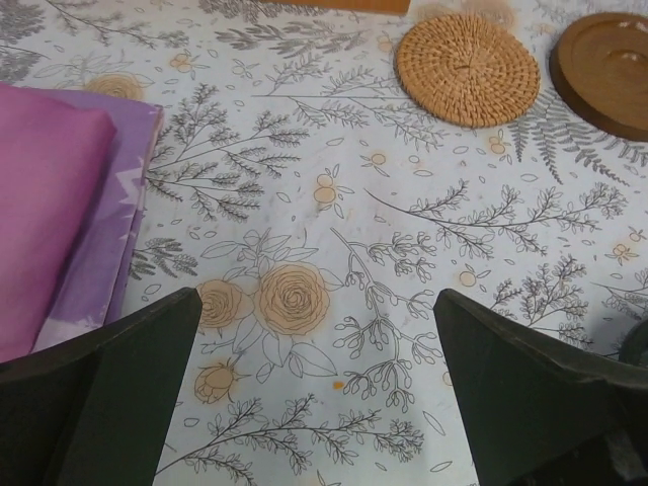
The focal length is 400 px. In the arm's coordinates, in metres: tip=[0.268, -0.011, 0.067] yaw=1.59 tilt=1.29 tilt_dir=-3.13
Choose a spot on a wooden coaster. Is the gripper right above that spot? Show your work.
Wooden coaster: pixel (599, 56)
Going straight down, the gripper lands at: (315, 330)
Offset right in the picture: about 0.198 m
Offset up in the picture: about 0.192 m
Picture right, in the arm's axes = (cos(yaw), sin(yaw)) = (cos(1.59), sin(1.59)) = (-0.019, 1.000)
Picture up, in the arm's axes = (-sin(yaw), cos(yaw)) = (-1.000, -0.019)
Move = offset right * picture right + offset up * picture up = 0.198 * (-0.019, 1.000) + 0.192 * (-1.000, -0.019) = (-0.196, 0.194) m
Goal = tip + move = (0.268, -0.011) + (-0.196, 0.194) = (0.072, 0.183) m
Length of the move = sqrt((-0.196)^2 + 0.194^2) = 0.276 m
Lined up (within 0.02 m)? 0.276 >= 0.02, so no
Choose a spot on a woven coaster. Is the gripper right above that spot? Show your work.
Woven coaster: pixel (464, 68)
Going straight down, the gripper lands at: (315, 330)
Offset right in the picture: about 0.099 m
Offset up in the picture: about 0.178 m
Picture right, in the arm's axes = (cos(yaw), sin(yaw)) = (cos(1.59), sin(1.59)) = (-0.019, 1.000)
Picture up, in the arm's axes = (-sin(yaw), cos(yaw)) = (-1.000, -0.019)
Move = offset right * picture right + offset up * picture up = 0.099 * (-0.019, 1.000) + 0.178 * (-1.000, -0.019) = (-0.180, 0.096) m
Goal = tip + move = (0.268, -0.011) + (-0.180, 0.096) = (0.088, 0.085) m
Length of the move = sqrt((-0.180)^2 + 0.096^2) = 0.204 m
Lined up (within 0.02 m)? 0.204 >= 0.02, so no
